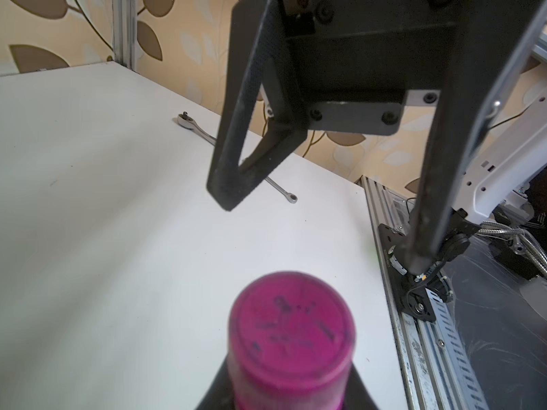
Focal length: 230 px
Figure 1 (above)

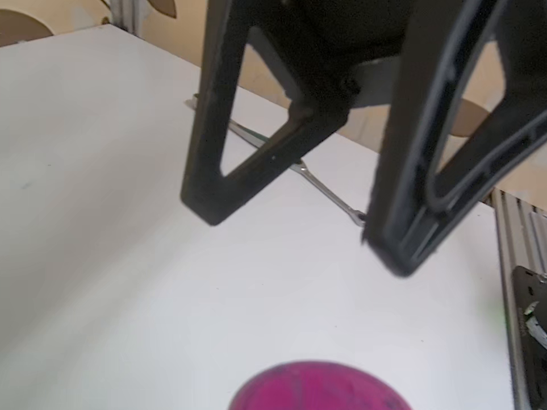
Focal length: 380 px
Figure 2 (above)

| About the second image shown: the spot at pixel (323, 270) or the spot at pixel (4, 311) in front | The spot at pixel (4, 311) |
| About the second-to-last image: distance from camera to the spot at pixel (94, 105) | 42.9 cm |
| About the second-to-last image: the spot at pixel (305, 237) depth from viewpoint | 38.6 cm |
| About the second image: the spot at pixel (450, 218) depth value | 10.0 cm |
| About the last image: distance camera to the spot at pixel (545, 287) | 42.9 cm |
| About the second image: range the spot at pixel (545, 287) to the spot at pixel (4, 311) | 54.3 cm |
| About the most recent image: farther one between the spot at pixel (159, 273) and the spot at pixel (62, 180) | The spot at pixel (62, 180) |
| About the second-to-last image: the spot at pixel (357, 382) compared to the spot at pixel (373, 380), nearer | The spot at pixel (357, 382) |
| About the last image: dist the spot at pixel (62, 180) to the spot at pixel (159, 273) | 14.2 cm |
